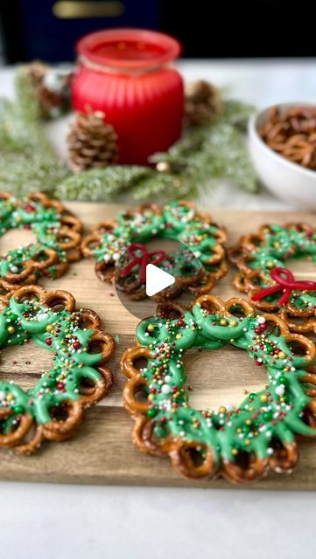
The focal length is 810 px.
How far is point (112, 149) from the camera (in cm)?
71.3
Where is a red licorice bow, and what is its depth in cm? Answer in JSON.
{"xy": [141, 259], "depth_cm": 61.6}
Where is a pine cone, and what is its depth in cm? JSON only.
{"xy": [91, 141], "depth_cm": 70.7}
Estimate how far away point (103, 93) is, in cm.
70.7
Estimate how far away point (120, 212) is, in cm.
69.1
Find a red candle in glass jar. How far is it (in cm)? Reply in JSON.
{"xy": [131, 88], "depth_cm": 70.2}
